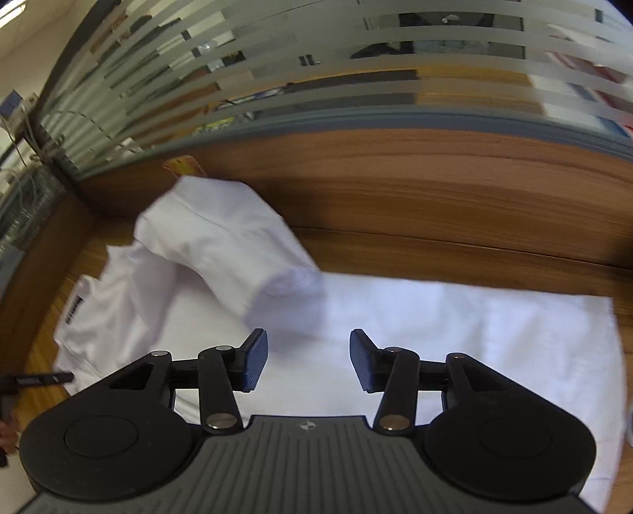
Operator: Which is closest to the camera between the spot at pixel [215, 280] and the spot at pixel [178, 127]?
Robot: spot at pixel [215, 280]
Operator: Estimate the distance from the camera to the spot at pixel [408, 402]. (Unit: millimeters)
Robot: 63
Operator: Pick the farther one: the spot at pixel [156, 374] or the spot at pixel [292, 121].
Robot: spot at pixel [292, 121]
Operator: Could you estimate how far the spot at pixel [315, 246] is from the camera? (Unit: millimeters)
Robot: 305
